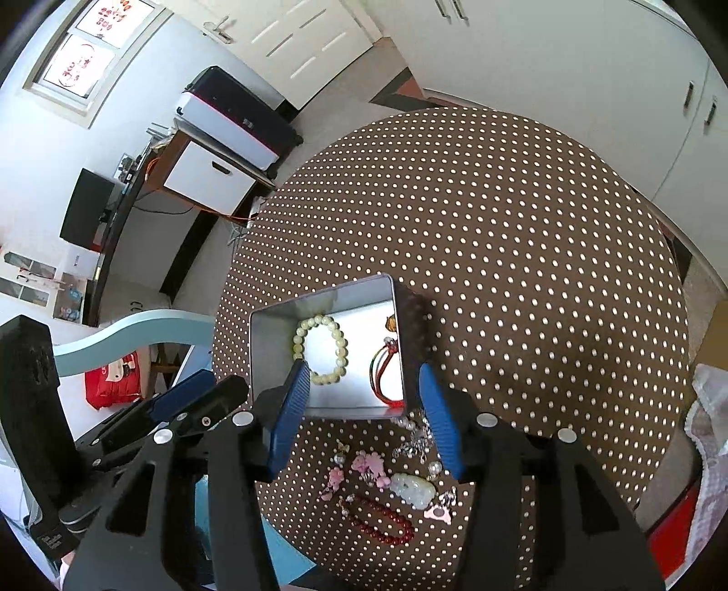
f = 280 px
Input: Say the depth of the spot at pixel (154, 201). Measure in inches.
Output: approx. 58.1 in
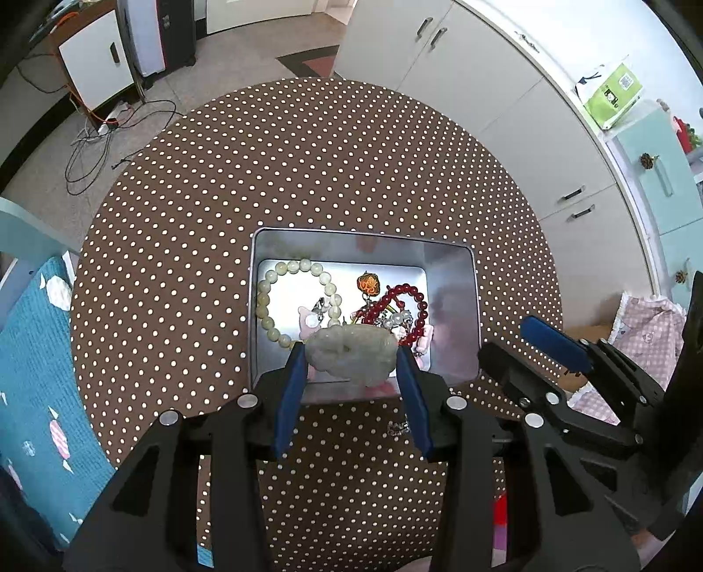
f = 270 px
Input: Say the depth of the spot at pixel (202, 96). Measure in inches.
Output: approx. 36.8 in
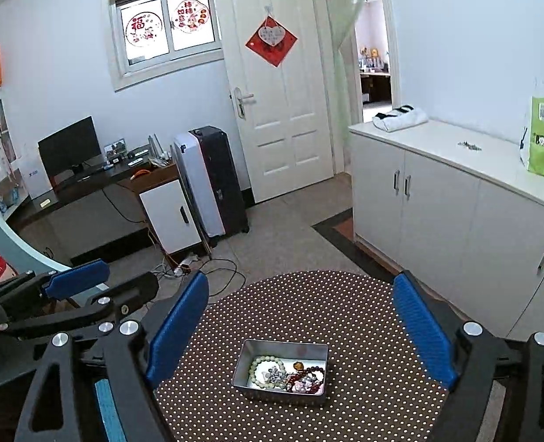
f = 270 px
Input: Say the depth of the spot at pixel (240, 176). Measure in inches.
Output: approx. 91.6 in
